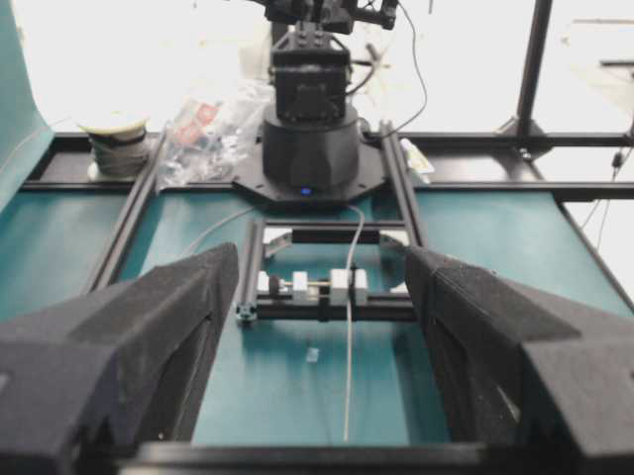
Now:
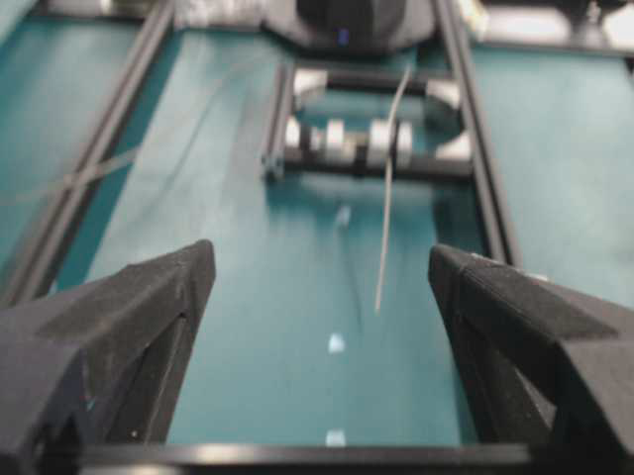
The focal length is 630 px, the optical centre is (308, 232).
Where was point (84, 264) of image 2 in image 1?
hidden
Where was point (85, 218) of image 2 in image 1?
hidden
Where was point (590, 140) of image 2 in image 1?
[528, 267]
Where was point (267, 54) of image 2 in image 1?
[239, 211]
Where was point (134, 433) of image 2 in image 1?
on the gripper
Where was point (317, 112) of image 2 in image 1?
[285, 262]
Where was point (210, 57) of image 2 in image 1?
[188, 216]
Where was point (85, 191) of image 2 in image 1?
hidden
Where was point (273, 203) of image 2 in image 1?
[249, 347]
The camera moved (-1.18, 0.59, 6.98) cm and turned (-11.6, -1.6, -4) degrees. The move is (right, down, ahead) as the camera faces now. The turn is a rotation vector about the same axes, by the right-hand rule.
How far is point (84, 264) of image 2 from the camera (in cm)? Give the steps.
Match in image 1: hidden, so can't triangulate
Estimated depth ≈ 44.9 cm
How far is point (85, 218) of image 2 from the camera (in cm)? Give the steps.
Match in image 1: hidden, so can't triangulate
Estimated depth ≈ 48.3 cm
